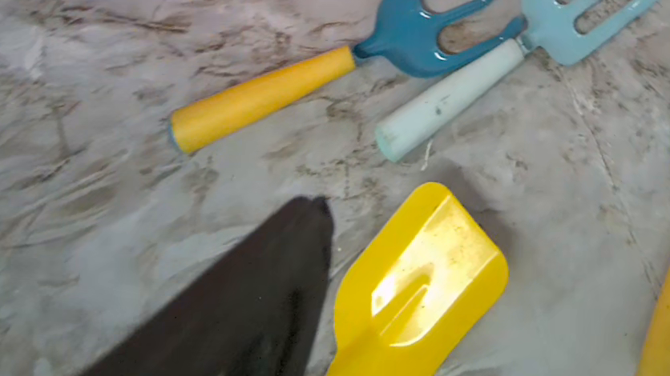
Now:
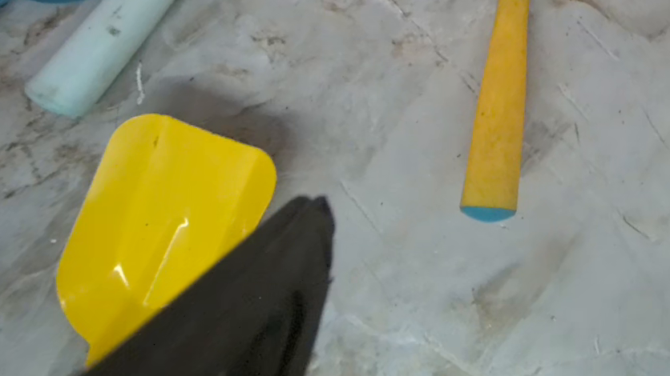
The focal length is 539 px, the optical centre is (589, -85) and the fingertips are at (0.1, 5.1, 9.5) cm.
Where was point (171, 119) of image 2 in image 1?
[452, 196]
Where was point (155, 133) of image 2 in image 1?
[438, 201]
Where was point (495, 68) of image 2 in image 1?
out of view
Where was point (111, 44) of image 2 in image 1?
[433, 120]
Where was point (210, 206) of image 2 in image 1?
[450, 279]
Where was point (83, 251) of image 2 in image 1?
[360, 272]
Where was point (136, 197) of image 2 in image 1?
[408, 245]
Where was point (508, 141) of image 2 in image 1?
out of view
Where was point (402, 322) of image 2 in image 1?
out of view
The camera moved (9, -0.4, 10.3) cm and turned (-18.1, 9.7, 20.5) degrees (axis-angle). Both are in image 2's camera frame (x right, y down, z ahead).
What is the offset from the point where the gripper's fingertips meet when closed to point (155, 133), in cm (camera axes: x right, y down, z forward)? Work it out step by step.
In image 1: (438, 201)
Lens distortion: small
Corrected for the turn = (438, 201) rotated by (18.1, -9.7, -20.5) degrees = (436, 65)
Shift in x = 436 - 155 = 281 px
Pixels from centre = 436 - 589 = -153 px
Depth = (focal length * move right - pixels from centre * move ahead) / shift = (539 * 9 - (-153) * 10.3) / 281 = (4851 - (-1575.9)) / 281 = 6426.9 / 281 = 22.9 cm
Right of the camera ~ -18.5 cm
Down from the camera ~ 8.7 cm
Offset = (right, down, depth) - fingertips = (-18.5, 8.7, 22.9) - (0.1, 5.1, 9.5) = (-18.6, 3.6, 13.4) cm
Between the fingers? no
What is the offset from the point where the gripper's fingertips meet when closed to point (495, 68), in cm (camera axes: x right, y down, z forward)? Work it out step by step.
In image 1: out of view, so can't triangulate
Estimated depth ~ 26.6 cm
Right of the camera ~ -4.6 cm
Down from the camera ~ 7.0 cm
Offset = (right, down, depth) - fingertips = (-4.6, 7.0, 26.6) - (0.1, 5.1, 9.5) = (-4.7, 1.9, 17.1) cm
Between the fingers? no
